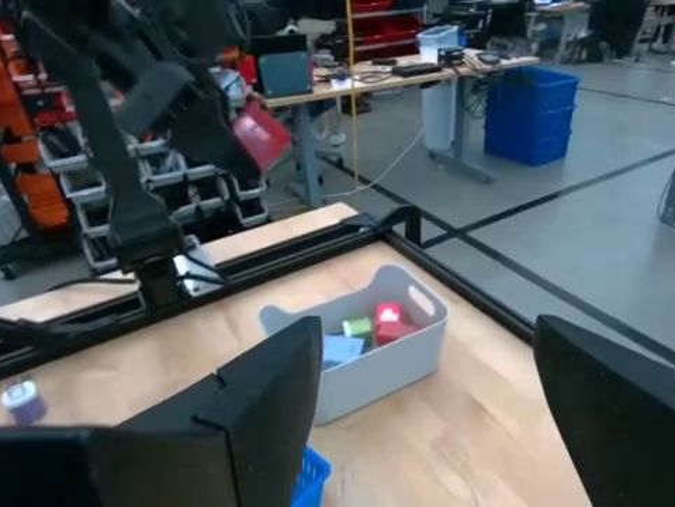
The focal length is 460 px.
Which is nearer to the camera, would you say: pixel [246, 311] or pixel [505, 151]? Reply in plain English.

Pixel [246, 311] is nearer the lens.

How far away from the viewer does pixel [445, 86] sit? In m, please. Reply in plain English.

About 3.19 meters from the camera.

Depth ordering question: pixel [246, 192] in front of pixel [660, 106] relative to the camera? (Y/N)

Y

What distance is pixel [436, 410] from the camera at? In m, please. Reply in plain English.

I'd estimate 0.49 meters.

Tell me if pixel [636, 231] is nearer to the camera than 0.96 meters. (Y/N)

N

